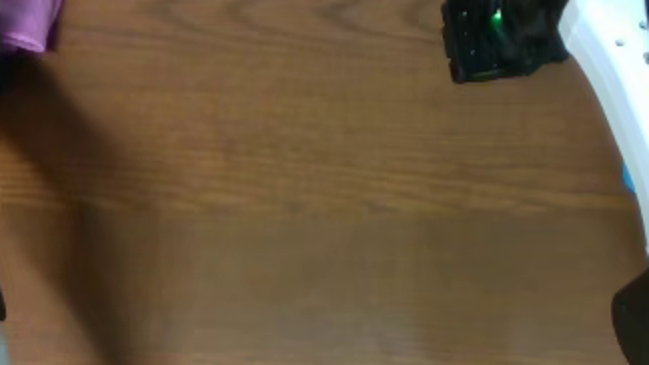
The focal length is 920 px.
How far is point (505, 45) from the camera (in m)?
0.718
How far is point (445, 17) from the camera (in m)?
0.741
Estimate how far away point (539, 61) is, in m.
0.759
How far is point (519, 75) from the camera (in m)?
0.775
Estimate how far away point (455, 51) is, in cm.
73.7
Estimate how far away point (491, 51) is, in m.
0.738
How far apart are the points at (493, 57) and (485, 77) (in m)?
0.020
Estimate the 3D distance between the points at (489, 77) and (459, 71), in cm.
3.6
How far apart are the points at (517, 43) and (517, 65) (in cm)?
4.6
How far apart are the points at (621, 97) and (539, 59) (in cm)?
20.4
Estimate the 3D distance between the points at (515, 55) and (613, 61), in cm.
17.6
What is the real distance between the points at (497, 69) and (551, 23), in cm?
13.5
